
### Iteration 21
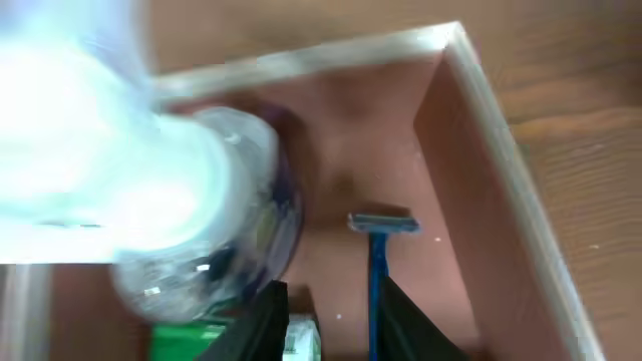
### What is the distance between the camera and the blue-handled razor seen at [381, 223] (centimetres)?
20.7 centimetres.


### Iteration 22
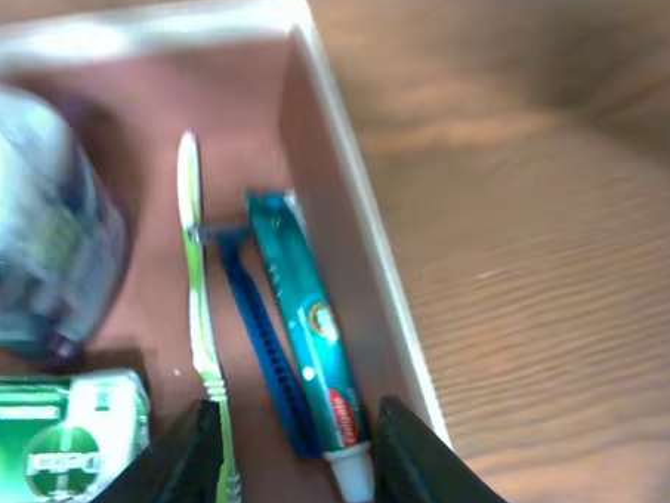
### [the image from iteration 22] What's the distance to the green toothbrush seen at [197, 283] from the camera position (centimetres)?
22.5 centimetres.


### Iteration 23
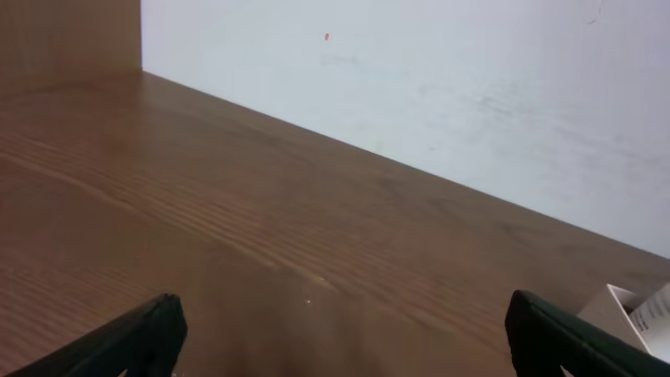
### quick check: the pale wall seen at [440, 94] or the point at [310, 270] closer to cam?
The point at [310, 270].

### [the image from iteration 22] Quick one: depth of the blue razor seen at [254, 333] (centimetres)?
22.2 centimetres.

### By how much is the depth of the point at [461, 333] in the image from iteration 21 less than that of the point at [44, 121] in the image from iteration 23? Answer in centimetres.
25.2 centimetres.


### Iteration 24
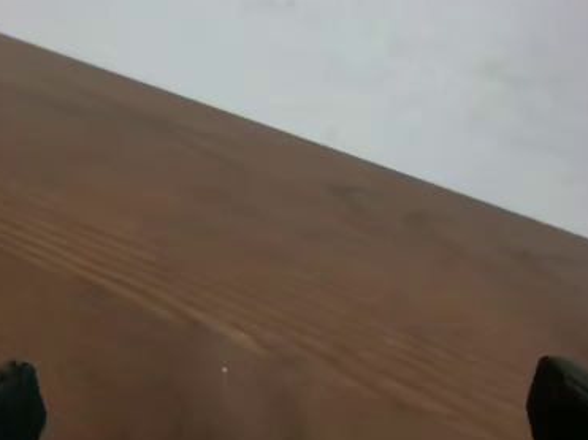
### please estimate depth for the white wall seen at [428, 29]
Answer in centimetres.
54.2 centimetres.

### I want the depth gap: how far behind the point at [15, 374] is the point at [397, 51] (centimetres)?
47.2 centimetres.

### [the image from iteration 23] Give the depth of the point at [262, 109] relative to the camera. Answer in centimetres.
65.2 centimetres.

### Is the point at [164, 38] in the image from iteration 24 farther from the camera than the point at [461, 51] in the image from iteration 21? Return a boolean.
True

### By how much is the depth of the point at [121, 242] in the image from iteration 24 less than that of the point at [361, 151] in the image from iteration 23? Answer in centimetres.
24.4 centimetres.

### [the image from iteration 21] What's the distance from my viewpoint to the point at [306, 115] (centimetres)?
19.2 centimetres.

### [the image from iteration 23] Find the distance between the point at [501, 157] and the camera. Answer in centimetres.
57.2 centimetres.

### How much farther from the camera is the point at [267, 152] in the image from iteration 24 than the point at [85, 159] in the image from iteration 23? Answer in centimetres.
17.7 centimetres.

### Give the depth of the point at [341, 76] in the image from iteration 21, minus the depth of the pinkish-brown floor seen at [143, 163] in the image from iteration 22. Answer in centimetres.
-7.9 centimetres.

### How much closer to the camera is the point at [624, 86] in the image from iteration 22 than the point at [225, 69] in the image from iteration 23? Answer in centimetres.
32.3 centimetres.

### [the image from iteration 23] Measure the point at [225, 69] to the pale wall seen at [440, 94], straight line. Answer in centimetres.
39.3 centimetres.

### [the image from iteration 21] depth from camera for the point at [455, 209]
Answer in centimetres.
18.4 centimetres.

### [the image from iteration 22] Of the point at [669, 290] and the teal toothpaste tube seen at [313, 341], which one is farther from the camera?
The point at [669, 290].

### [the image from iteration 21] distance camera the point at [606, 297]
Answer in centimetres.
19.0 centimetres.

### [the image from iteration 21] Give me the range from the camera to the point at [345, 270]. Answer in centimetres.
20.0 centimetres.

